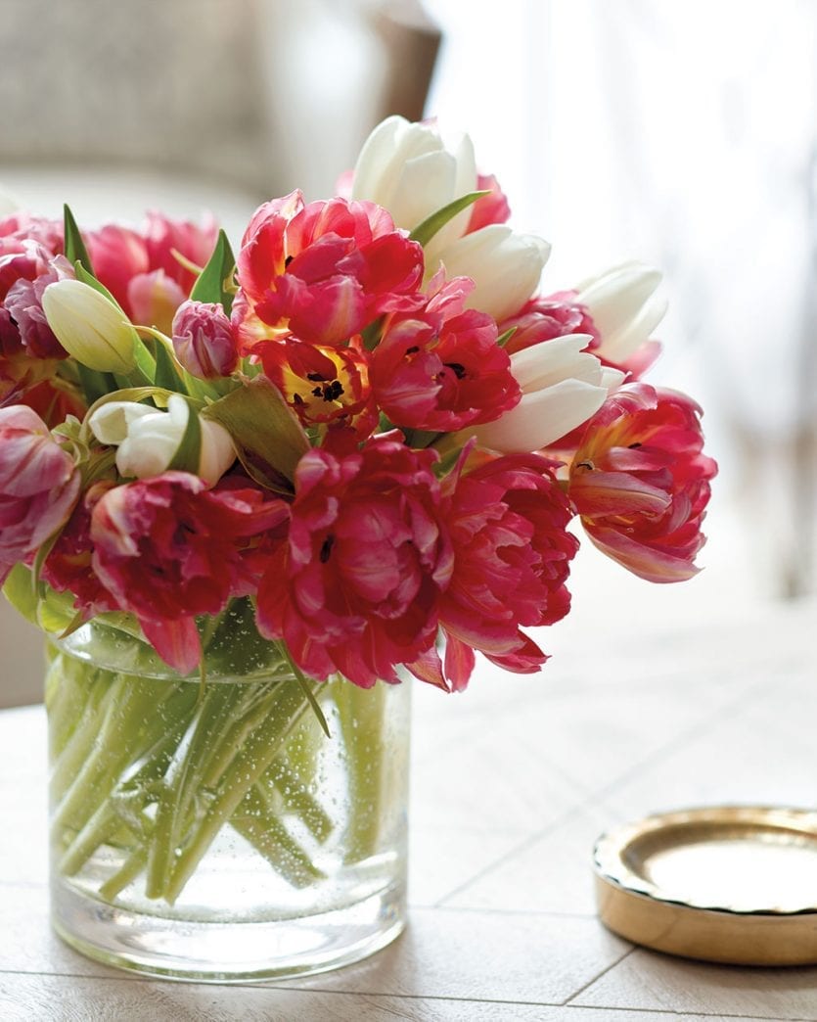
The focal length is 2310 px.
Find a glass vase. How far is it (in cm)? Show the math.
Location: (220, 810)
Endpoints: (49, 723), (404, 899)
Size in pixels = sqrt((404 - 49)**2 + (899 - 723)**2) = 396 px
Physical size ~ 17.1 cm
Distance from the camera = focal length * physical size / size in pixels = 2310 * 17.1 / 396 = 99.8 cm
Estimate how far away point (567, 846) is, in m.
1.180
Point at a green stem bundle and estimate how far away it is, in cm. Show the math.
Location: (203, 773)
Endpoints: (52, 770), (377, 773)
Size in pixels = sqrt((377 - 52)**2 + (773 - 770)**2) = 325 px
Physical size ~ 14.0 cm
Distance from the camera = focal length * physical size / size in pixels = 2310 * 14.0 / 325 = 99.5 cm
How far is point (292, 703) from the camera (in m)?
0.990
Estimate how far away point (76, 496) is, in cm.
87.5
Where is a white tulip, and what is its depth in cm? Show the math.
Location: (551, 394)
Endpoints: (491, 449), (593, 355)
Size in pixels = sqrt((593 - 491)**2 + (449 - 355)**2) = 139 px
Physical size ~ 5.6 cm
Distance from the camera = focal length * physical size / size in pixels = 2310 * 5.6 / 139 = 93.1 cm
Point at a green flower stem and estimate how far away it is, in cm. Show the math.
Location: (236, 786)
Endpoints: (164, 899), (299, 688)
Size in pixels = sqrt((299 - 164)**2 + (899 - 688)**2) = 250 px
Physical size ~ 10.7 cm
Distance from the camera = focal length * physical size / size in pixels = 2310 * 10.7 / 250 = 98.9 cm
